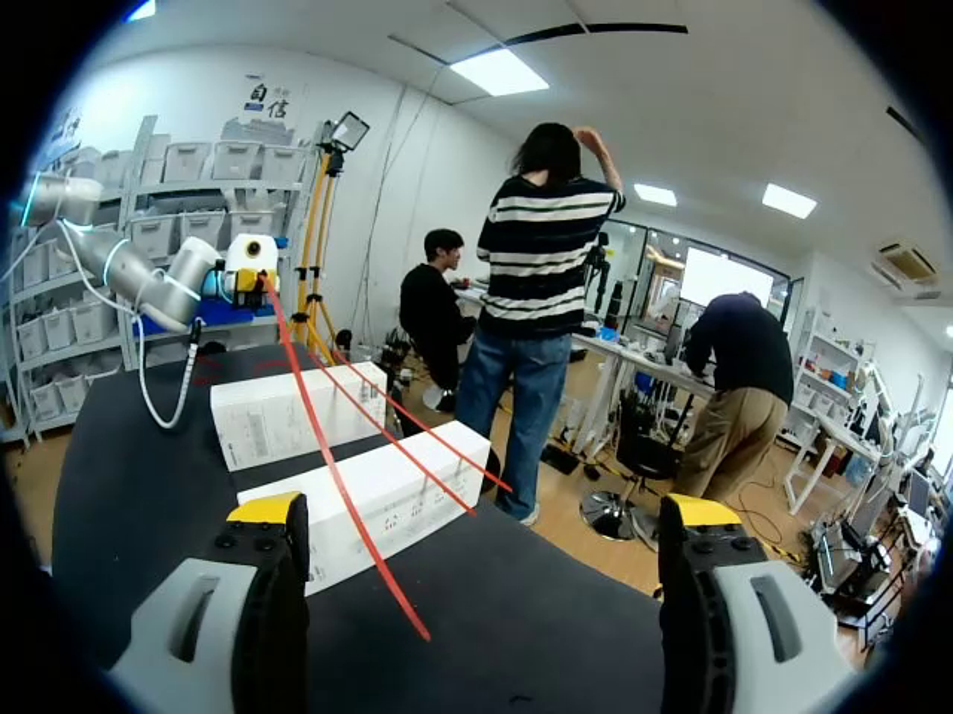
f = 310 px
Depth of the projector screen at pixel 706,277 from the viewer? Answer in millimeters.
Roughly 1537 mm
